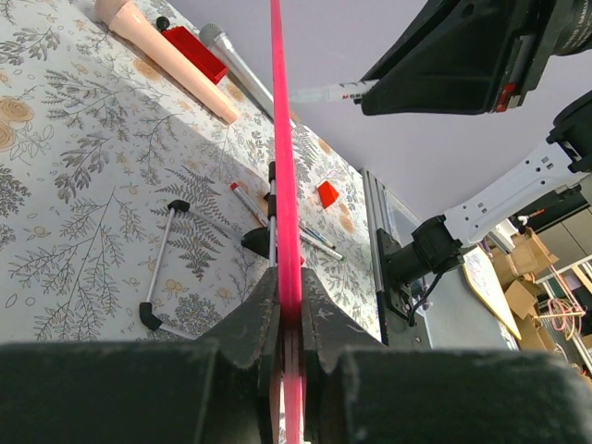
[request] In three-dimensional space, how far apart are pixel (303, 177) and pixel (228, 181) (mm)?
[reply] 200
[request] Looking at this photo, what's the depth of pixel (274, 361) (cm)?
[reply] 7.3
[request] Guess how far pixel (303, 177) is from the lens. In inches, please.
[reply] 27.8
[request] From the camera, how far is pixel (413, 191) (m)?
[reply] 1.005
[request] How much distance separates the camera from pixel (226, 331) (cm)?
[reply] 8.6
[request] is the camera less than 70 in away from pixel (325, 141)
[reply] Yes
